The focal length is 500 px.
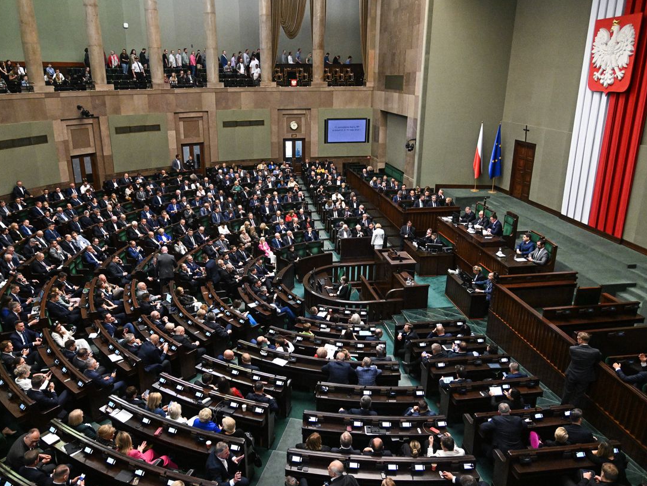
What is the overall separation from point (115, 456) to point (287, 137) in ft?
64.6

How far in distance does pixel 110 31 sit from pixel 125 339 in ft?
61.8

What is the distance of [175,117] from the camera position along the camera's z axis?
2108 centimetres

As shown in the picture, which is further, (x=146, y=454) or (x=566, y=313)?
(x=566, y=313)

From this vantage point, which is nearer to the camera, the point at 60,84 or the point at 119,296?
the point at 119,296

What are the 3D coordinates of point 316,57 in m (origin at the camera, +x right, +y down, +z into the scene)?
(-0.34, -8.43, 22.91)

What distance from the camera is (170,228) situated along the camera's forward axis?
1453 cm

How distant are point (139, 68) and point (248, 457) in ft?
60.8

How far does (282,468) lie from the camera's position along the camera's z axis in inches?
251

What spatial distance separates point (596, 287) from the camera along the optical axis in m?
9.78

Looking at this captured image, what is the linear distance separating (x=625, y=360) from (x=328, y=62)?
2078 centimetres

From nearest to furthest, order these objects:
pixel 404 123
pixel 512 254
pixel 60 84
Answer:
pixel 512 254 → pixel 60 84 → pixel 404 123

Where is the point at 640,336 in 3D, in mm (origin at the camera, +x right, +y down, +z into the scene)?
(5294, 1559, 8657)

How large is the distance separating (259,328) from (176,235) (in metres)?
5.85

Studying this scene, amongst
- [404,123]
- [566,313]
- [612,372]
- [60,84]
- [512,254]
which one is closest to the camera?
[612,372]

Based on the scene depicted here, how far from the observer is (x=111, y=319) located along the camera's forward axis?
861 cm

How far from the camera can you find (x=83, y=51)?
21.4m

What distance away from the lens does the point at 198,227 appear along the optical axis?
1379cm

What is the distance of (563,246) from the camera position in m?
13.0

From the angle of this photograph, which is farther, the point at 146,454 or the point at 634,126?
the point at 634,126

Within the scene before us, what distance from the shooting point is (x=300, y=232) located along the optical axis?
1397 centimetres

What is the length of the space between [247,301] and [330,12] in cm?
2035

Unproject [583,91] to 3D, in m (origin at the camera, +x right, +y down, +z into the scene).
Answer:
(7.17, -4.19, 14.22)
